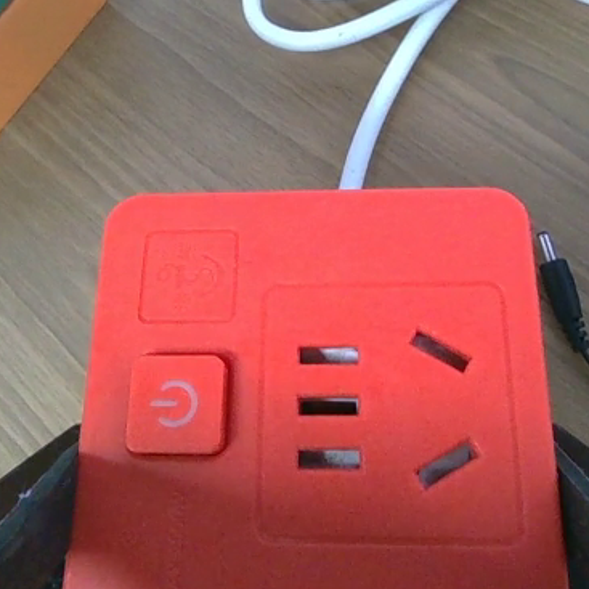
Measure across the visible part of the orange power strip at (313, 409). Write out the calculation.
Physical size ≈ 5.8 cm
Opposite edges: (85, 409), (548, 409)
Apparent size = 548 − 85 = 463 px
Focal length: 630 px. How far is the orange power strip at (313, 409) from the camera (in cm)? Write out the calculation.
Depth = focal length × physical size ÷ apparent size = 630 × 5.8 ÷ 463 = 7.9 cm
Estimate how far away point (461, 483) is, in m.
0.074
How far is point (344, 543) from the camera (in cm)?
7.3
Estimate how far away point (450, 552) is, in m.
0.072
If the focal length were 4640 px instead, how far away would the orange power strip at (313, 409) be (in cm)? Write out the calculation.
Depth = focal length × physical size ÷ apparent size = 4640 × 5.8 ÷ 463 = 58.1 cm
